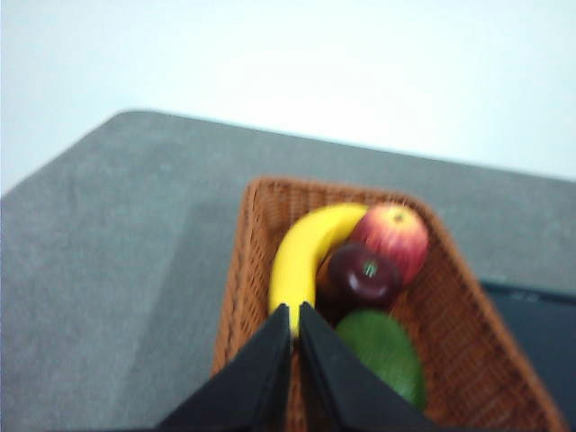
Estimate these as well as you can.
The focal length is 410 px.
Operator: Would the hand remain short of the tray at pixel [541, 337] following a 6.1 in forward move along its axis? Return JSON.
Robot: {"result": true}
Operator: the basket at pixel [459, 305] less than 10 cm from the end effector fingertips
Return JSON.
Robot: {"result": false}
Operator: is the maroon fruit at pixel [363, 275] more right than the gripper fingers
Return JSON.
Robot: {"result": true}
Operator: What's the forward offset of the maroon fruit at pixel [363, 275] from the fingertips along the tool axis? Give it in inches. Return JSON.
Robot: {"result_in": 6.3}
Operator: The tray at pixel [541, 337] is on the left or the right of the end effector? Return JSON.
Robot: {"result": "right"}
